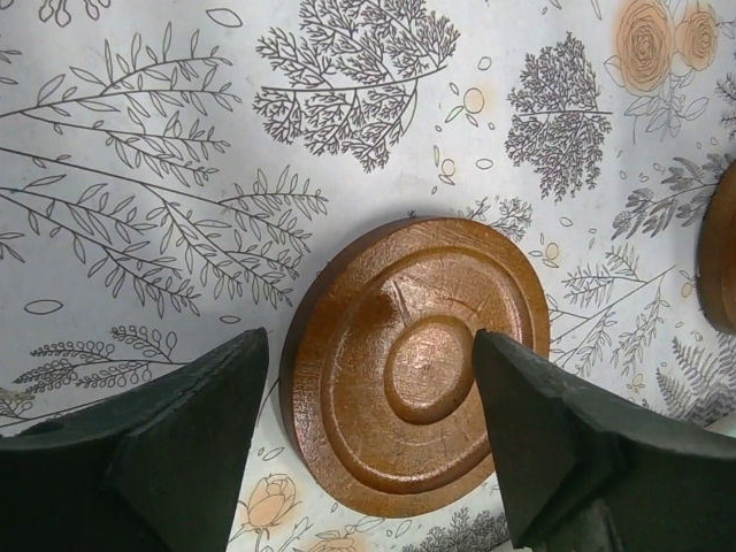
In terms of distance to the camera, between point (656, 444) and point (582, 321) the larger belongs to point (582, 321).
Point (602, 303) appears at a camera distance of 227 mm.
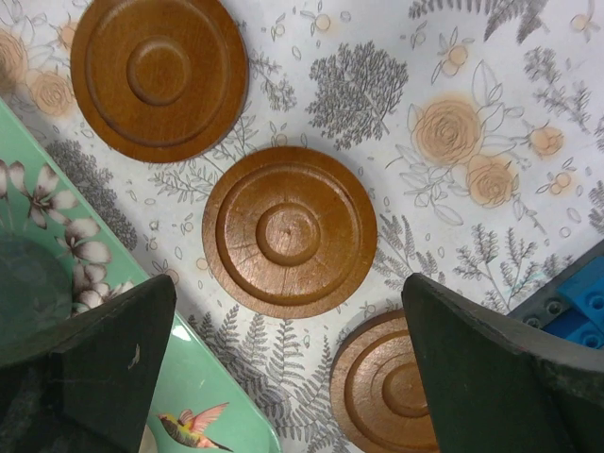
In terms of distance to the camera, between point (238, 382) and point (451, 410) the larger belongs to point (238, 382).
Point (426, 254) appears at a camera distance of 261 mm.
